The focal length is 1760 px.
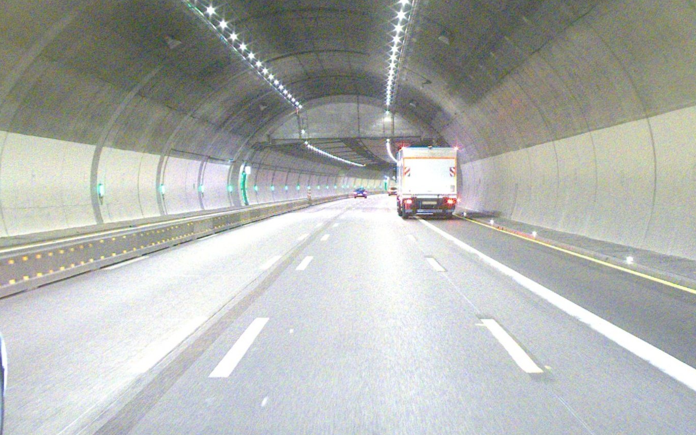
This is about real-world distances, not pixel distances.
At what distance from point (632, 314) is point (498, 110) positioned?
57.1 m

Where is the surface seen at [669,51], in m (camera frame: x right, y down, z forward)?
(6.46, -3.33, 35.22)

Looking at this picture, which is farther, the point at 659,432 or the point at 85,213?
the point at 85,213

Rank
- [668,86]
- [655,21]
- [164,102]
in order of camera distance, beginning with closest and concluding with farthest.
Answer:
[655,21] < [668,86] < [164,102]

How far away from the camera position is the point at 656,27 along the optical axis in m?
34.7

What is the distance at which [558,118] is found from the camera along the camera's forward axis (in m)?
59.5

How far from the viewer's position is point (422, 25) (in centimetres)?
6619

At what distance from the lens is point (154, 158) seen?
78.7m

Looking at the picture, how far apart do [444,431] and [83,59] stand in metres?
41.1

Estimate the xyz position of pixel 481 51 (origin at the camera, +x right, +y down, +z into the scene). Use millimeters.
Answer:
(4816, -5949, 63162)

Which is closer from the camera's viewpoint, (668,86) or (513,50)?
(668,86)

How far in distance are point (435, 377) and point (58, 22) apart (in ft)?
104

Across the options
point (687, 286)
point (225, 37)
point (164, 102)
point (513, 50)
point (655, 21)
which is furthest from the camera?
point (164, 102)

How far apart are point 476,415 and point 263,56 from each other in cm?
6839

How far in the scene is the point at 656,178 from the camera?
41866 mm

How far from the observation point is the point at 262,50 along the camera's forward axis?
77901 mm

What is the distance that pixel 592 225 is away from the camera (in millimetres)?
52011

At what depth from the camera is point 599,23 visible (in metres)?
39.5

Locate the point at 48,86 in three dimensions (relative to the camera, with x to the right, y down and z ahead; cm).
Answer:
(-846, -368, 4993)

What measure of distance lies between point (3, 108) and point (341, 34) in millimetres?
32696

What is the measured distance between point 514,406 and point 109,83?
153 feet

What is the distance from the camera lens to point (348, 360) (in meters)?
15.6

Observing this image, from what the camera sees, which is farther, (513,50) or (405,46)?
(405,46)
